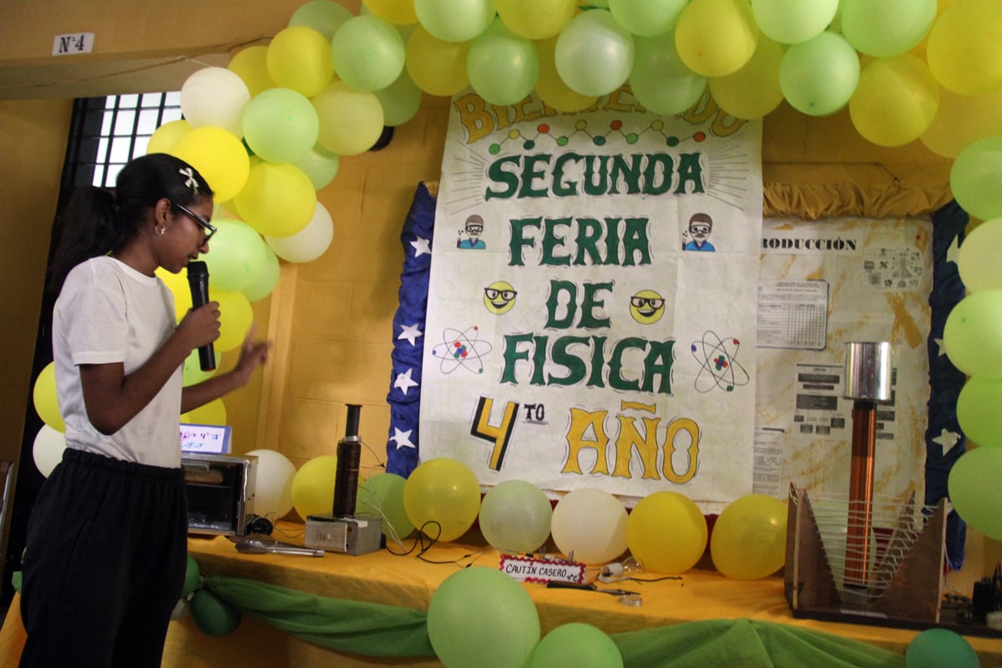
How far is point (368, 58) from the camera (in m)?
2.492
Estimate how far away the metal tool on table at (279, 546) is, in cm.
238.9
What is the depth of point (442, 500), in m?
2.480
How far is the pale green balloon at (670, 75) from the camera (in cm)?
235.9
